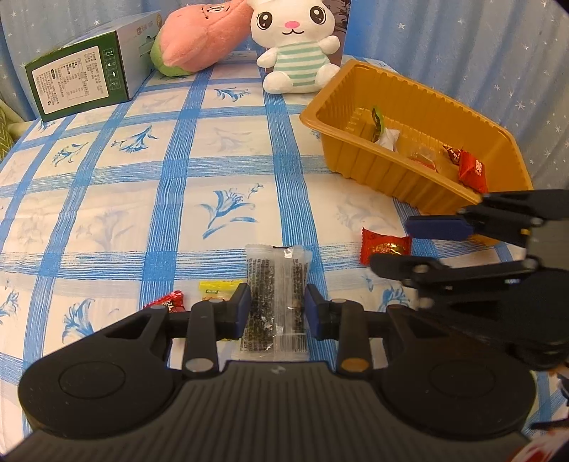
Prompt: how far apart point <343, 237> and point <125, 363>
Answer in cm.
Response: roughly 19.7 centimeters

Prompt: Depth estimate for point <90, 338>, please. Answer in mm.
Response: roughly 60 millimeters

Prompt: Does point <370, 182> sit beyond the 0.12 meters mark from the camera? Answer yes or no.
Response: yes

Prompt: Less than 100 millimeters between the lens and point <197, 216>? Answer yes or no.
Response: no

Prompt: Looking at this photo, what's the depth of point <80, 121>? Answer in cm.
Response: roughly 31.5 centimeters

